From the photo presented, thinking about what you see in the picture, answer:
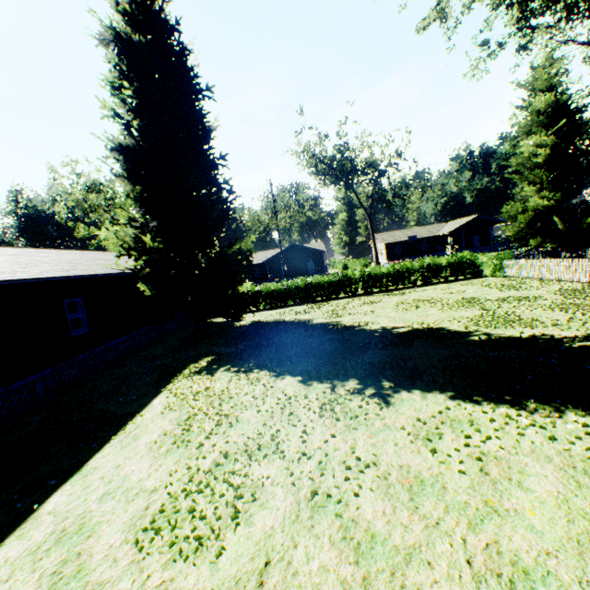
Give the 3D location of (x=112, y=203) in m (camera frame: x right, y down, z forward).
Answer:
(-24.17, -12.12, 38.97)

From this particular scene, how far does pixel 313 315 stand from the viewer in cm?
1938

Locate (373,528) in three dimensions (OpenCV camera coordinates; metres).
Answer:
(1.06, 3.14, 3.96)

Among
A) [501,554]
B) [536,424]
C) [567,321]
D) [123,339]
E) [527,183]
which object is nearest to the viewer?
[501,554]

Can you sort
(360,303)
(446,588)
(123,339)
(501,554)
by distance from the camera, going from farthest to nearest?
1. (360,303)
2. (123,339)
3. (501,554)
4. (446,588)

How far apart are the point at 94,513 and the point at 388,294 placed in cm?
2124

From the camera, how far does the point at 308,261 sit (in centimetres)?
5512

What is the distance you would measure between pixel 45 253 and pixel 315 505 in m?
18.9

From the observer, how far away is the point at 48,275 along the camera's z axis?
10.7 meters

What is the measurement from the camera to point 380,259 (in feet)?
205

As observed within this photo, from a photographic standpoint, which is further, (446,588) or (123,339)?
(123,339)

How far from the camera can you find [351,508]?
4324 mm

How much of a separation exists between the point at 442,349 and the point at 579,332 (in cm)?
432

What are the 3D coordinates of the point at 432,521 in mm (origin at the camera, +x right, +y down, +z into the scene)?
(1836, 3015, 3930)

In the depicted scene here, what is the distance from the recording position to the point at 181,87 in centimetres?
1667

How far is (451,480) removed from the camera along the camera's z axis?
454cm

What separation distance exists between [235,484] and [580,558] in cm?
463

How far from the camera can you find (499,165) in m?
63.4

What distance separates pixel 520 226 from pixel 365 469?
27.9 meters

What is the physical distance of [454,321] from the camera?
1304 cm

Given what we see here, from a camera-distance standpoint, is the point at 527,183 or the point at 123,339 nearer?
the point at 123,339

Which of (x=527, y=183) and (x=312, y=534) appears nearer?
(x=312, y=534)

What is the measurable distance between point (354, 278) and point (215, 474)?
21.5 m
